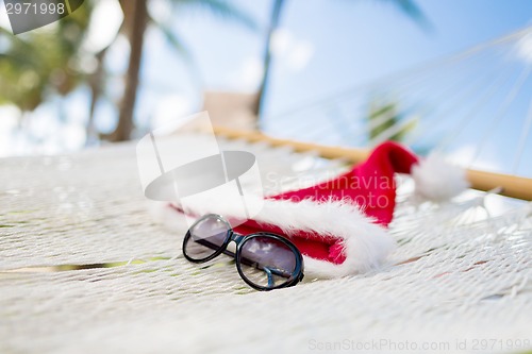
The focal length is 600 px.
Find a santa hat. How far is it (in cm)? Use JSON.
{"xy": [346, 209], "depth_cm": 66.7}
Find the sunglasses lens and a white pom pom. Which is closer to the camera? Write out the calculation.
Sunglasses lens: at (267, 262), depth ~ 63.1 cm
White pom pom: at (438, 179), depth ~ 88.9 cm
Comparison: 63.1 < 88.9
Closer to the camera: sunglasses lens
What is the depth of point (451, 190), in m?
0.894
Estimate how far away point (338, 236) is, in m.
0.643
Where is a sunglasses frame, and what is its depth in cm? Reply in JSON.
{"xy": [237, 253], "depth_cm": 62.9}
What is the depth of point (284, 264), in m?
0.623
